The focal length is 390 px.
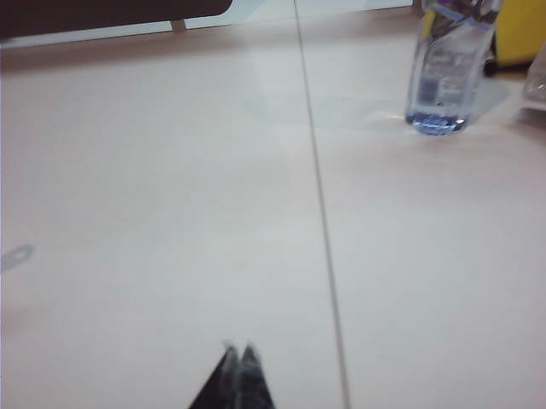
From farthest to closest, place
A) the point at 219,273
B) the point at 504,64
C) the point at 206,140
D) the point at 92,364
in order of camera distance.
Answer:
the point at 504,64 → the point at 206,140 → the point at 219,273 → the point at 92,364

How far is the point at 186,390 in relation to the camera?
231 millimetres

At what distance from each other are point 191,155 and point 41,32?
1.499 ft

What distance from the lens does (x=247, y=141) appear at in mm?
411

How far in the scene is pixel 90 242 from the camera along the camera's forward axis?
0.324 metres

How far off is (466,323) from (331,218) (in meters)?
0.123

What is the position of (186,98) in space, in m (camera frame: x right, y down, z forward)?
(-0.115, -0.133, 0.490)

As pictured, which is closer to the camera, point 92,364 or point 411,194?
point 92,364

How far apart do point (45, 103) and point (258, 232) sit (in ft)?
1.251

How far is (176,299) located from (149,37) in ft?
1.726

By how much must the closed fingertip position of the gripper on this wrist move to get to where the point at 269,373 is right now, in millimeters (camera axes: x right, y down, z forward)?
(4, 65, 139)

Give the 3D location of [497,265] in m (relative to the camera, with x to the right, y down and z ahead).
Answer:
(0.156, 0.044, 0.276)

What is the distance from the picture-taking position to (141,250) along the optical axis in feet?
1.028

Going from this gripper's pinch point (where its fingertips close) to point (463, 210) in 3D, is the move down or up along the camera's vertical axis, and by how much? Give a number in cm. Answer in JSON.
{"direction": "up", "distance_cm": 3.2}

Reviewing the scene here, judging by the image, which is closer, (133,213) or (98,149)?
(133,213)

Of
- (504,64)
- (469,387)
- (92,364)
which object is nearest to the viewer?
(469,387)

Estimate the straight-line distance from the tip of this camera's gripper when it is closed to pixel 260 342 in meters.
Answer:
0.161

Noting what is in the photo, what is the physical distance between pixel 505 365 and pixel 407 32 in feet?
1.612

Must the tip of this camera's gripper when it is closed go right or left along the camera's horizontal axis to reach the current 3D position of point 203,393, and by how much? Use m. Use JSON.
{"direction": "left", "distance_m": 0.035}

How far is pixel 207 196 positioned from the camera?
0.354 metres

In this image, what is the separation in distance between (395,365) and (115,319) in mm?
187

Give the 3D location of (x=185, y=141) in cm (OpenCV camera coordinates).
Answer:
(-10.0, -6.8, 42.2)

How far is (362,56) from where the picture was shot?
53.1 cm

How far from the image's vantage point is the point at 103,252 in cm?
31.5

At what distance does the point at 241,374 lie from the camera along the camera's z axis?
0.234m

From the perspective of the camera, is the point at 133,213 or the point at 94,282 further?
the point at 133,213

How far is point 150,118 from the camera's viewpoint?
0.463 m
